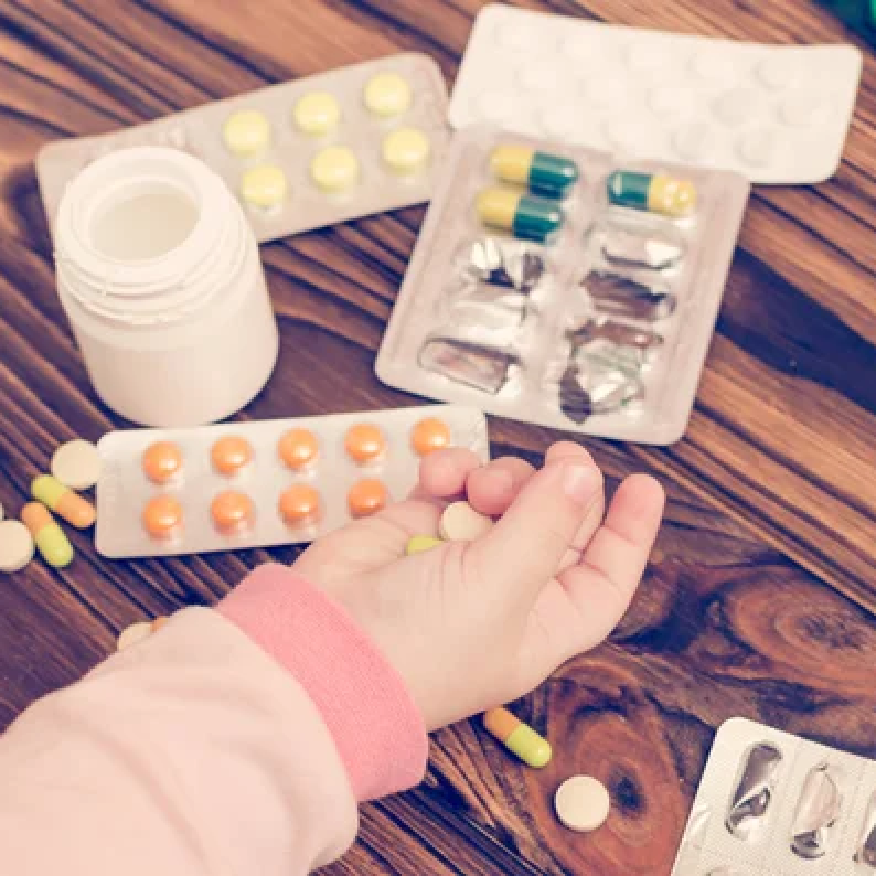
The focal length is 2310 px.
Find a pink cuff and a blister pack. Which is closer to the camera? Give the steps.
Pink cuff: at (336, 678), depth ≈ 45.0 cm
Blister pack: at (298, 146), depth ≈ 56.3 cm
Comparison: 45.0 < 56.3
Answer: pink cuff
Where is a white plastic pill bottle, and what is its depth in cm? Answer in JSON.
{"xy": [164, 287], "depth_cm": 48.3}
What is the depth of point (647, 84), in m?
0.572
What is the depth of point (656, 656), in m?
0.498
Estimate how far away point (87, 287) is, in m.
0.487
